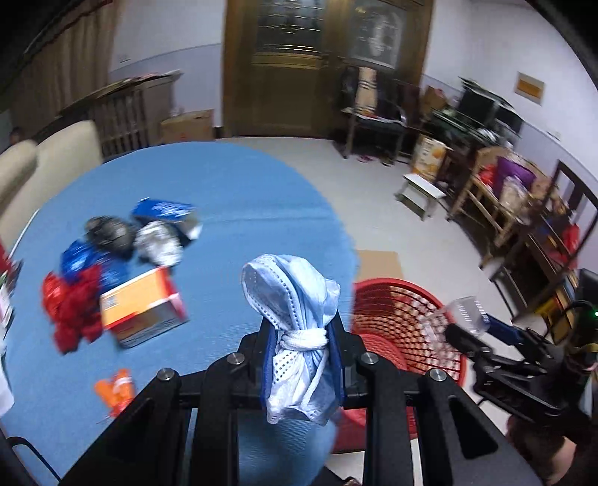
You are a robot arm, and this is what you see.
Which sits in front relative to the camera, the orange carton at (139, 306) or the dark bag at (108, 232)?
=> The orange carton, I think.
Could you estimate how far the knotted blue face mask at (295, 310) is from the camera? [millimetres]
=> Estimated at 95 mm.
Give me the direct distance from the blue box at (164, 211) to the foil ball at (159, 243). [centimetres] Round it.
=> Somewhere around 4 cm.
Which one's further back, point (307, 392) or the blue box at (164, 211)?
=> The blue box at (164, 211) is more distant.
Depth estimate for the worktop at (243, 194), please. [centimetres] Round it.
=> Roughly 39 cm from the viewpoint.
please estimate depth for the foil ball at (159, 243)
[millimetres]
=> It's roughly 252 mm from the lens.
